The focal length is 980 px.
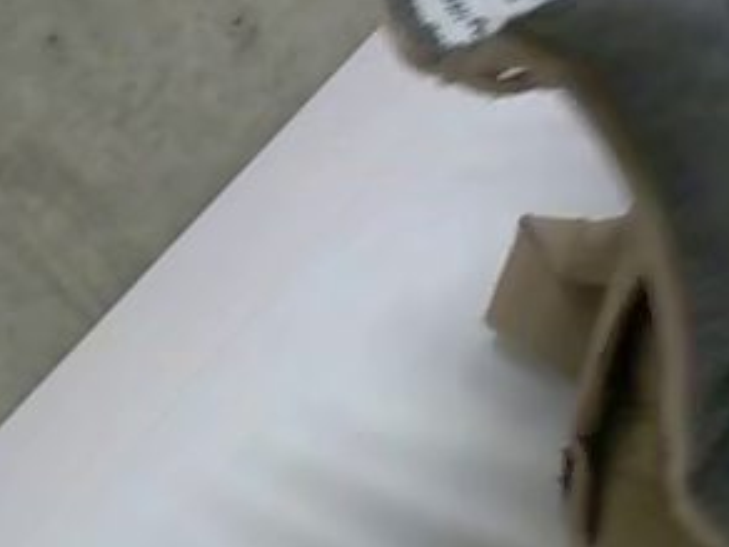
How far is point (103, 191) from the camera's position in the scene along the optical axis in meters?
0.643

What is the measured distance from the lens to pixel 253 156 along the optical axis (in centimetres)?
70.3

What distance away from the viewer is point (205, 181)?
26.91 inches

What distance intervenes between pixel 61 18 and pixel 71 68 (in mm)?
32

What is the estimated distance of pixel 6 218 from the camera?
60.8 centimetres

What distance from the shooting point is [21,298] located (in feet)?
2.024

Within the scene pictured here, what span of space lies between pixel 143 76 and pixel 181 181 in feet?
0.249

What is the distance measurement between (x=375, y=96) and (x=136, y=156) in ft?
0.547

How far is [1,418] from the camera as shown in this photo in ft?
2.020

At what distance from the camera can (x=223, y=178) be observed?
690mm

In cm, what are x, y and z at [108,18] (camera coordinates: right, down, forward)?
(-17.0, -16.9, 63.4)

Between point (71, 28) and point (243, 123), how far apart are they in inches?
5.44

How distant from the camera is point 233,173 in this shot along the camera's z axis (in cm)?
69.5

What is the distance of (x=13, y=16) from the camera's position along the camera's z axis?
599 mm

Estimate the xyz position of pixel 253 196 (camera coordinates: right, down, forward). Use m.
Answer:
(-0.074, -0.052, 0.649)

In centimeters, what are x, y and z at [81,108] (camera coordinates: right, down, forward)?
(-18.6, -10.8, 62.9)

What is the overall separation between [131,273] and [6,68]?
15.7cm

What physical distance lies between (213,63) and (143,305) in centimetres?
18.3
